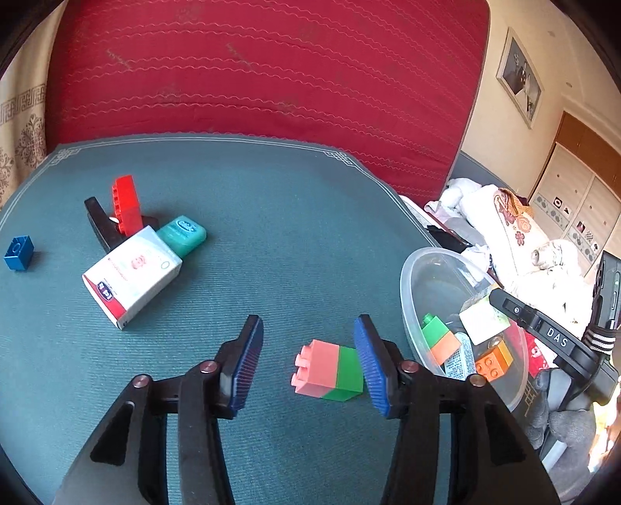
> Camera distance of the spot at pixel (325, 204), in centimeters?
The spot at pixel (325, 204) sits about 34.8 cm away.
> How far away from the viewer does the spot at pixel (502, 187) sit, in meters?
I'd say 1.702 m.
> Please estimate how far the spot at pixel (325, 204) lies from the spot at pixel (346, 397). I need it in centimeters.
~27.0 cm
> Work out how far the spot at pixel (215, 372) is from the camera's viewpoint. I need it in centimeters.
That's 7.3 cm.
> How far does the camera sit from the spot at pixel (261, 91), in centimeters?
That's 49.1 cm.
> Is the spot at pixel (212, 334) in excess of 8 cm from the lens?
Yes
